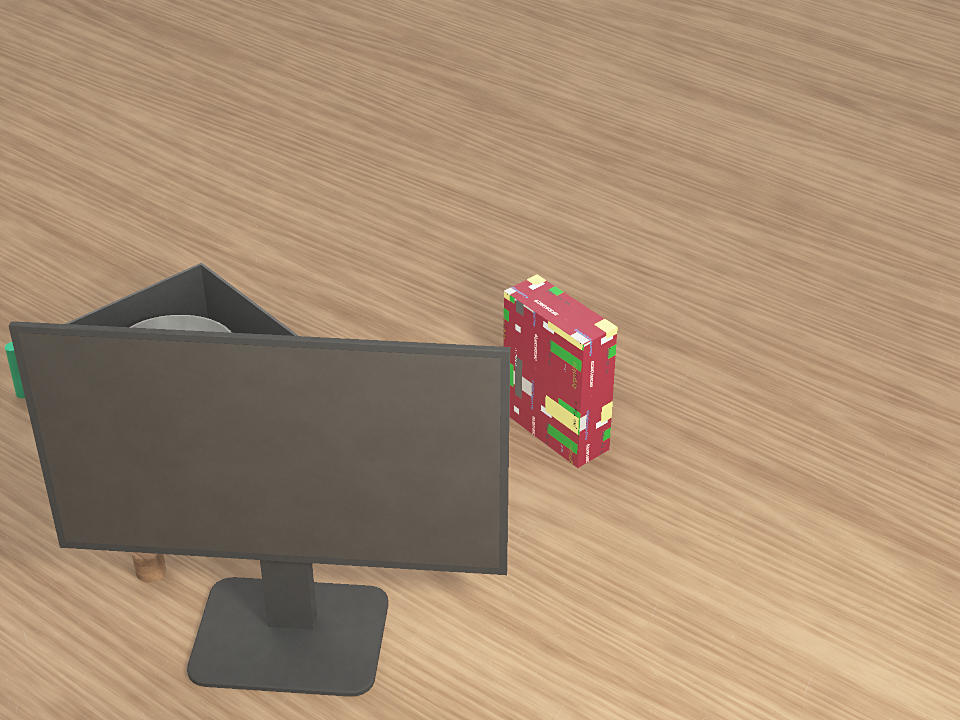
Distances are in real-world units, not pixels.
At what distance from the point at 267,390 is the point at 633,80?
1.549m

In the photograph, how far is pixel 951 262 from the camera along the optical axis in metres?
2.493

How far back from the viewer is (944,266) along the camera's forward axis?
2.485 meters

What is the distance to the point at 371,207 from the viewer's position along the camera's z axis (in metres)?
2.624

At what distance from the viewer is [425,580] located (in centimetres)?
194.3

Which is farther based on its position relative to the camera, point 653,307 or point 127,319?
point 653,307

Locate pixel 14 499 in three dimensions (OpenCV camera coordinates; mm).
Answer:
(-612, 184, 2060)

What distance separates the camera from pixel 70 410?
1.671 meters

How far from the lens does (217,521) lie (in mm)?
1754

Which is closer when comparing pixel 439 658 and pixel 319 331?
pixel 439 658

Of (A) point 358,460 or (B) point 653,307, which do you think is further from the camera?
(B) point 653,307

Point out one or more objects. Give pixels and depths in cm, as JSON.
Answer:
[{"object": "box", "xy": [560, 369], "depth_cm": 204.2}]

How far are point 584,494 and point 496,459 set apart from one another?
16.88 inches

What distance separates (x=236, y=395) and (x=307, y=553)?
0.768ft

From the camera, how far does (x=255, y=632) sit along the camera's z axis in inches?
73.33

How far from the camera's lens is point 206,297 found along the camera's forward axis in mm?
2311

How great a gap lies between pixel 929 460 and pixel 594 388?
0.476m

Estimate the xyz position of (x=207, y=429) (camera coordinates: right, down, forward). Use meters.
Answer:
(-0.291, 0.074, 1.671)
